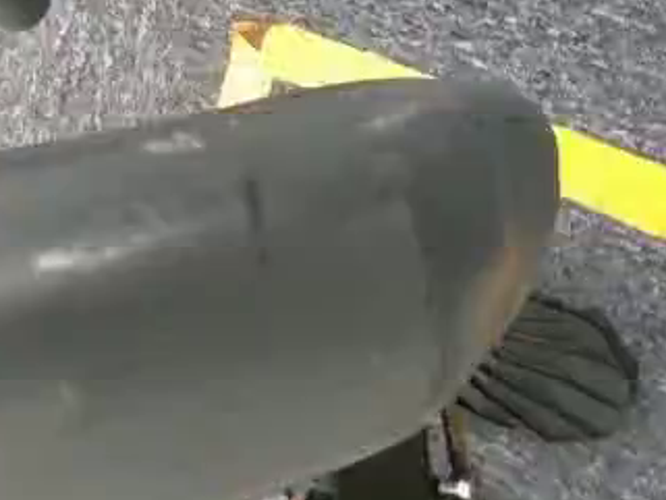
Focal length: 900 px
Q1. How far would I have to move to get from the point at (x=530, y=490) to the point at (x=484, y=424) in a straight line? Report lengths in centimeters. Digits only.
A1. 5.8

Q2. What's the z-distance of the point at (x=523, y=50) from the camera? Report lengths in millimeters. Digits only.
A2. 653

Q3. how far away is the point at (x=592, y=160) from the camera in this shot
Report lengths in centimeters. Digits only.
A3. 65.3

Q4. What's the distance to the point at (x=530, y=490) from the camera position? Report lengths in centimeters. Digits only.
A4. 74.5

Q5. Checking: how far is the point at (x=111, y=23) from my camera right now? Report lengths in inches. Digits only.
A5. 31.5

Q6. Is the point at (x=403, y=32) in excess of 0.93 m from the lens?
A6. No.

